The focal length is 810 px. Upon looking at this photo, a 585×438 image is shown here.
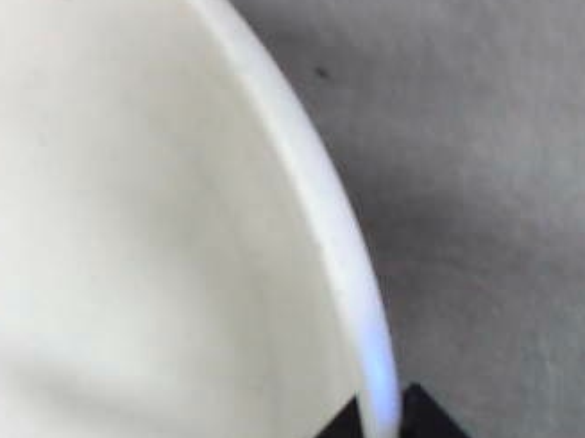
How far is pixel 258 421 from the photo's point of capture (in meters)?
0.15

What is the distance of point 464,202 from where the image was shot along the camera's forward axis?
1.115ft

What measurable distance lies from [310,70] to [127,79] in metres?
0.23

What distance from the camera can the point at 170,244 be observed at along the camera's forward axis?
16.6cm

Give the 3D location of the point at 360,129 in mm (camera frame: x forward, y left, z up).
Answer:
(367, -31, 40)

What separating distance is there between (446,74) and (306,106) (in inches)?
2.67

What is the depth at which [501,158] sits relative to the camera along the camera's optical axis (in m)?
0.34

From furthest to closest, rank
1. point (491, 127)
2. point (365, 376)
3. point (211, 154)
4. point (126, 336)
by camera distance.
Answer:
point (491, 127) > point (126, 336) > point (211, 154) > point (365, 376)

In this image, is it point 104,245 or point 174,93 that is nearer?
point 174,93

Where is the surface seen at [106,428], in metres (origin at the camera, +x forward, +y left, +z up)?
(0.186, 0.041, -0.047)

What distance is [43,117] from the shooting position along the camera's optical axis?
0.599 ft

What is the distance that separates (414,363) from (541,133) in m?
0.11

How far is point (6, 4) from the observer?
6.85 inches

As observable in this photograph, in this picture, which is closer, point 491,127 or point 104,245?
point 104,245

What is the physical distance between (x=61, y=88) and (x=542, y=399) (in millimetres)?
224

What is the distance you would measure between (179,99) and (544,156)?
0.22 metres

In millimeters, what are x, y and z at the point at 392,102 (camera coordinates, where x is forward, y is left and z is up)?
(362, -45, 52)

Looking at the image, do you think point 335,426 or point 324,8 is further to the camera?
point 324,8

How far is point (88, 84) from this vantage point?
0.17 meters

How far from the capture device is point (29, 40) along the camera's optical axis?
0.575 feet

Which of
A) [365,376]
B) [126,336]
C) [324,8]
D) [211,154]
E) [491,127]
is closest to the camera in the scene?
[365,376]

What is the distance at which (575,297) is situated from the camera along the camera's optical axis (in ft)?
1.03

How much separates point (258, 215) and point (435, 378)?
212 millimetres
